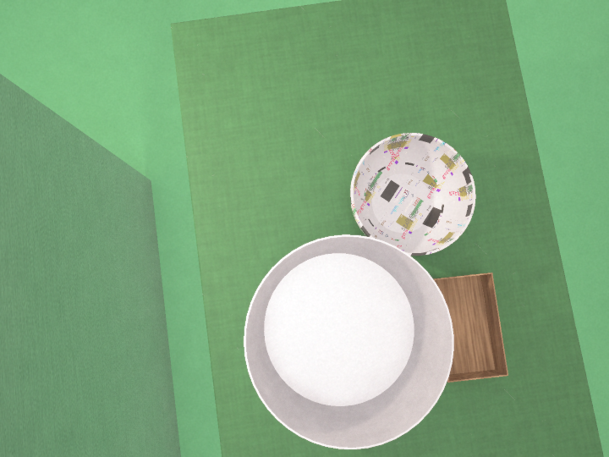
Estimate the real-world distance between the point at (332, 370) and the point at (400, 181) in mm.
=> 287
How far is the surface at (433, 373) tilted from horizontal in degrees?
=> 88
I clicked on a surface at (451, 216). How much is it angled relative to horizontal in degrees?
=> 59
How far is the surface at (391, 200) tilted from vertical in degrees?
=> 90
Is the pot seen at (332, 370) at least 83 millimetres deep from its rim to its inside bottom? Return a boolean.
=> true
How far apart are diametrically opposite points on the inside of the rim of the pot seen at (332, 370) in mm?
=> 228
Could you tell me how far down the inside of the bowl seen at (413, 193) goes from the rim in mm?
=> 72
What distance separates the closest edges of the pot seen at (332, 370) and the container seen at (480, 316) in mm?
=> 20
